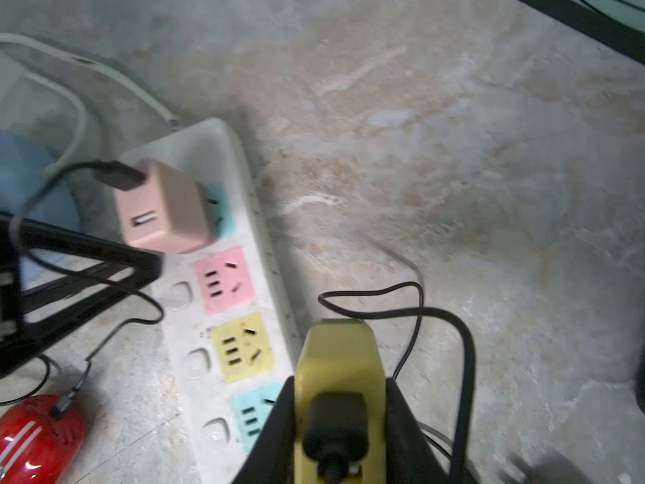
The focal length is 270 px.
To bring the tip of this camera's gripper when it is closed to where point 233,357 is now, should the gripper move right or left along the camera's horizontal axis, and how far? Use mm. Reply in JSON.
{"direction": "left", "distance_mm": 61}

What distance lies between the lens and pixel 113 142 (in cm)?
22.0

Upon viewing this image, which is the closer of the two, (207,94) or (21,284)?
(21,284)

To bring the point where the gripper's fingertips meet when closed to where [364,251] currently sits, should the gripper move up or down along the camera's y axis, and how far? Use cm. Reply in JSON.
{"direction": "up", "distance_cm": 4.3}

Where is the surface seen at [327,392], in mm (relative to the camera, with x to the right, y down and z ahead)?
(2, 39, 75)

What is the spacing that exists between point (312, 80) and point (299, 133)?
4.1 centimetres

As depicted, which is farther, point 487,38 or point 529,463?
point 487,38

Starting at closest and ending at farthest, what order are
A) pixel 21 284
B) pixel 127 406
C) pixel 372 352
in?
1. pixel 372 352
2. pixel 21 284
3. pixel 127 406

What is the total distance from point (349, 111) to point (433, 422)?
22.3 centimetres

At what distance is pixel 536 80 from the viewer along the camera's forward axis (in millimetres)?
201

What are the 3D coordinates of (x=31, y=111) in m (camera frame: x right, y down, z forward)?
(-0.234, -0.098, 0.229)

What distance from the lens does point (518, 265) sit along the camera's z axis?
19.2 cm

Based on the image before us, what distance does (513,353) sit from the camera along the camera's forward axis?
0.19m

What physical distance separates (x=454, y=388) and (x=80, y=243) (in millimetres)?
243

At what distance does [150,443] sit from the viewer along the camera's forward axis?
0.20 meters

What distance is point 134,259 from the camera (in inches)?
6.63

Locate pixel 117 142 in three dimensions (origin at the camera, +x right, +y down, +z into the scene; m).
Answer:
(-0.160, -0.073, 0.219)

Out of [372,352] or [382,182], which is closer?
[372,352]

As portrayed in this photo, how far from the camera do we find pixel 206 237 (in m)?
0.17

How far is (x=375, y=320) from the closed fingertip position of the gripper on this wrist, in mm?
108

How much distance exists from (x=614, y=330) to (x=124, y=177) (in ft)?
1.04

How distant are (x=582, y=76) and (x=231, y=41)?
0.28m

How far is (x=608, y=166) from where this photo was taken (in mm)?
192

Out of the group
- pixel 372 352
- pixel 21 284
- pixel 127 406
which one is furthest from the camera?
pixel 127 406

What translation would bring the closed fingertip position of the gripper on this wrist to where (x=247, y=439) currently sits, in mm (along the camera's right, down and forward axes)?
(-51, 64, 76)

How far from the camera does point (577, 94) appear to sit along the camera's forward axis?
19.8 centimetres

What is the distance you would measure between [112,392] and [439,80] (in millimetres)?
330
